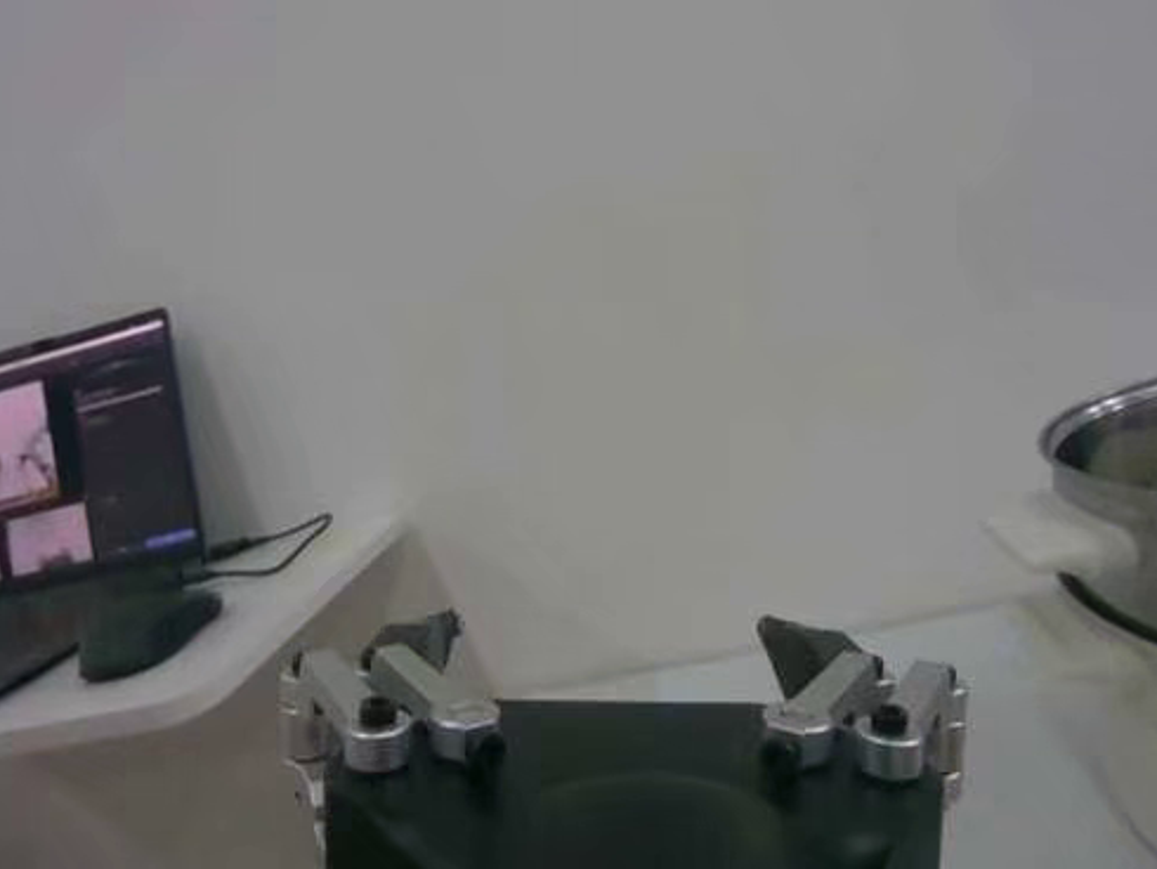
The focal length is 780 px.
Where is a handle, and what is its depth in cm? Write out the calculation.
Position in the image: (1054, 534)
Opposite edges: (1002, 511), (1122, 573)
Size in pixels = sqrt((1122 - 1002)**2 + (573 - 511)**2) = 135 px
Real size ~ 6.6 cm
Depth = focal length * real size / size in pixels = 780 * 6.6 / 135 = 38.1 cm
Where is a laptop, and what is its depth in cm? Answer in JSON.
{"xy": [36, 447], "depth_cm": 79.0}
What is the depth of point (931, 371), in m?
0.680
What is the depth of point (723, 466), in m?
0.721
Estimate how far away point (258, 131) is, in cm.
74.3
